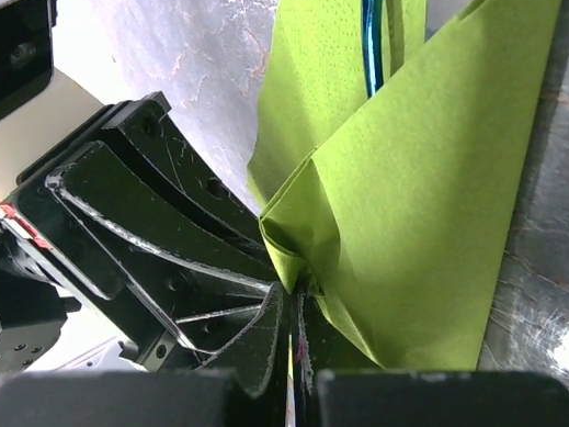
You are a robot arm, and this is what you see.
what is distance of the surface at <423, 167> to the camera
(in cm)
About 9 cm from the camera.
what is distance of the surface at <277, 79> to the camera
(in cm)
About 15 cm from the camera.
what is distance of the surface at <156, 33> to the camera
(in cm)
About 28 cm from the camera.
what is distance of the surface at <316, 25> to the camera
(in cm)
About 11 cm from the camera.
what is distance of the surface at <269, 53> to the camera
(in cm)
About 15 cm from the camera.
